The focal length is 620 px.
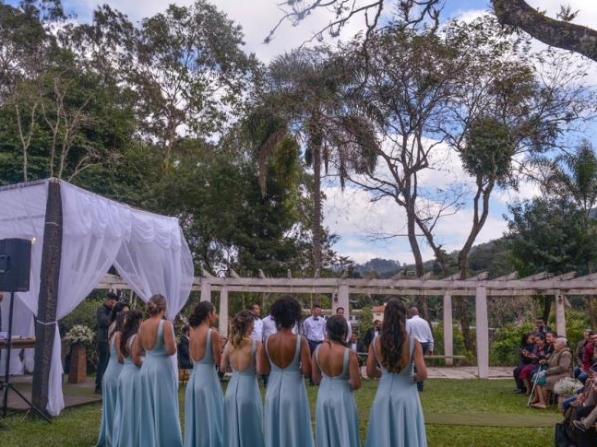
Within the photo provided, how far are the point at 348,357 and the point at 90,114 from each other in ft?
70.9

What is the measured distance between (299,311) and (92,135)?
21.1m

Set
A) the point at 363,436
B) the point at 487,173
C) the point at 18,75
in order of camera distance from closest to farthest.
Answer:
1. the point at 363,436
2. the point at 487,173
3. the point at 18,75

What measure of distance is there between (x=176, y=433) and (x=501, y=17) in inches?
190

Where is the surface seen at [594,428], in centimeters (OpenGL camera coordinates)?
(288, -199, -613)

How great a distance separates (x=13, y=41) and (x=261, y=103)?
13323 millimetres

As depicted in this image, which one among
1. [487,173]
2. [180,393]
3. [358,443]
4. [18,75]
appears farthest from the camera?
[18,75]

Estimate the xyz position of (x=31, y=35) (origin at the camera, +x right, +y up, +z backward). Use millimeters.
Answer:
(-11809, 8337, -27415)

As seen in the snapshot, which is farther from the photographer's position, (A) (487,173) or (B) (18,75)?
(B) (18,75)

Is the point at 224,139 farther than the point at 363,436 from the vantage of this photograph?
Yes

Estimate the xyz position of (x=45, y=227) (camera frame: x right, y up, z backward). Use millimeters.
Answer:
(-3318, -48, -8153)

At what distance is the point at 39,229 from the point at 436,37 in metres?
14.2

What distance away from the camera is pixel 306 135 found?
19.2m

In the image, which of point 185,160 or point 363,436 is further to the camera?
point 185,160

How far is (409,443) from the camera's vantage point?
4.74 m

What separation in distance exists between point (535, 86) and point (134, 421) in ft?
55.8

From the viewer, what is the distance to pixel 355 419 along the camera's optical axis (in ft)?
16.0

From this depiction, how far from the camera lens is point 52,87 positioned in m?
23.9

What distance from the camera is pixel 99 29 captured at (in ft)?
98.0

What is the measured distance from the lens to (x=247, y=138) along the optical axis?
20.4 m

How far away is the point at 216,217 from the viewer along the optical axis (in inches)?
923

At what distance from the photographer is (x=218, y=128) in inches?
1122

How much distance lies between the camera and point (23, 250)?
7316mm
